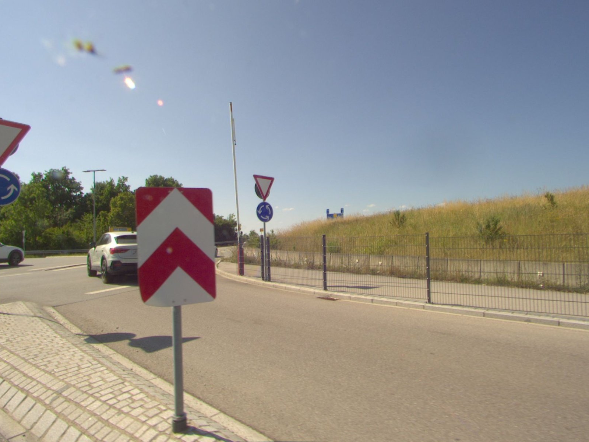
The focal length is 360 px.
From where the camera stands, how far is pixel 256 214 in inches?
404

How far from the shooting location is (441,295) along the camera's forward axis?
879 centimetres

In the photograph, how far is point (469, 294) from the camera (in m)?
8.84

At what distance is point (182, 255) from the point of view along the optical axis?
7.32ft

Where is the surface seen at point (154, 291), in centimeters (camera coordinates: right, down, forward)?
(-357, 172, 902)

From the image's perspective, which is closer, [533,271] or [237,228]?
[237,228]

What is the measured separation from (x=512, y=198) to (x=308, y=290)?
18.3 meters

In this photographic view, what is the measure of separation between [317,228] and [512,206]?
1167cm

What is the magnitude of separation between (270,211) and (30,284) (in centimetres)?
746

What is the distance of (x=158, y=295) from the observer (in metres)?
8.50

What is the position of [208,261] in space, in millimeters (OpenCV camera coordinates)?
(-559, 251, 2313)

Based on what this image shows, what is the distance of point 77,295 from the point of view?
8.46 metres

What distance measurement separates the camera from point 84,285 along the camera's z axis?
10218mm

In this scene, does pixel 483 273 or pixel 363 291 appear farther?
pixel 483 273

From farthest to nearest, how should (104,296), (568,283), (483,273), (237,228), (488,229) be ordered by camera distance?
1. (488,229)
2. (483,273)
3. (568,283)
4. (104,296)
5. (237,228)

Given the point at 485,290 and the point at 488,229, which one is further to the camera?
the point at 488,229

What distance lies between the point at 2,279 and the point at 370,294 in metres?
12.0

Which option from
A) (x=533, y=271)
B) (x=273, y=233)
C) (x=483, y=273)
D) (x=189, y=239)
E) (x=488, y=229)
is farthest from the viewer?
(x=273, y=233)

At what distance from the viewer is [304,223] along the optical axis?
94.4ft

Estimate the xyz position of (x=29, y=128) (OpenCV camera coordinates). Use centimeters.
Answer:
(-453, -152, 604)

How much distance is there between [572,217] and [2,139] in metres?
18.6

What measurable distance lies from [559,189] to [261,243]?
16383 millimetres

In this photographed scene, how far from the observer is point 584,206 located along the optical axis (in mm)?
17585
